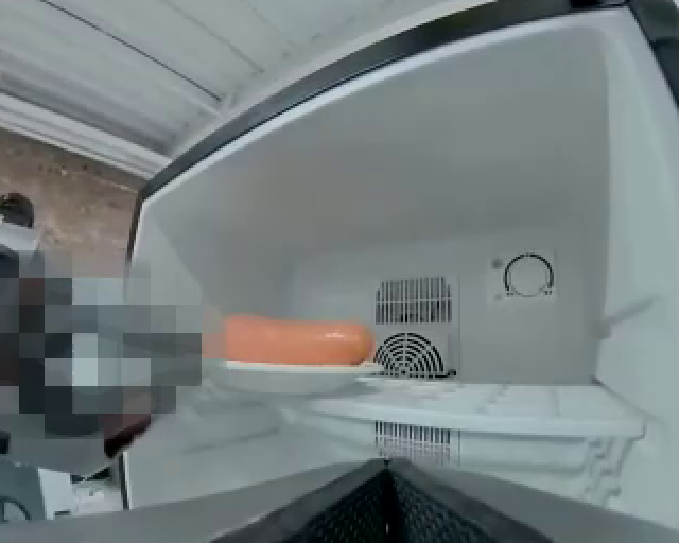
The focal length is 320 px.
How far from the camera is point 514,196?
207mm

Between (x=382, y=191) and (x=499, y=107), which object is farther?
(x=382, y=191)

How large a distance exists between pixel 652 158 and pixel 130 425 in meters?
0.238

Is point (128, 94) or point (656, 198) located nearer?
point (656, 198)

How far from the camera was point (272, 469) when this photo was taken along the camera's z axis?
0.353 m

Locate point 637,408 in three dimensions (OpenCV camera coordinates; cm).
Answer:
(11.1, 5.0, 8.3)

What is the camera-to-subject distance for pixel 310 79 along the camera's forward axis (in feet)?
0.543

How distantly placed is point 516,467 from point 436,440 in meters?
0.081

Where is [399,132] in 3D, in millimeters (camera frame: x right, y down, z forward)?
(31, -76, 167)

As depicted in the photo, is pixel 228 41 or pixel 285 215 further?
pixel 228 41

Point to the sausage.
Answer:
(298, 336)

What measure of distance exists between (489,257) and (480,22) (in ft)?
0.698

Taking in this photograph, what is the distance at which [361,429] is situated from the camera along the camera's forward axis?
328 millimetres

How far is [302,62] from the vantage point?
176.5 cm

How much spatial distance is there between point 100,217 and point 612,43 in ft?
10.342

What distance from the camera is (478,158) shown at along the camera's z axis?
0.175 metres

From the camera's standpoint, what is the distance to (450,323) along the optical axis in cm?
29.3

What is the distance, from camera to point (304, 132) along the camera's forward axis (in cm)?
17.8
